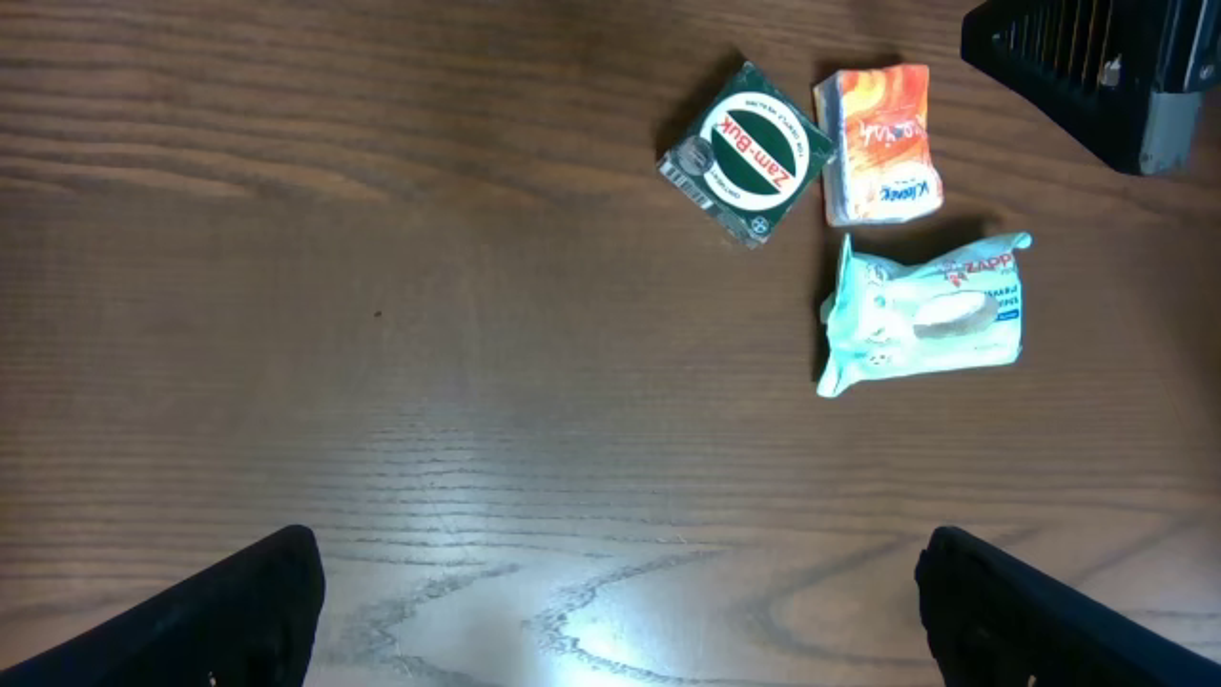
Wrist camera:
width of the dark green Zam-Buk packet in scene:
6.1 centimetres
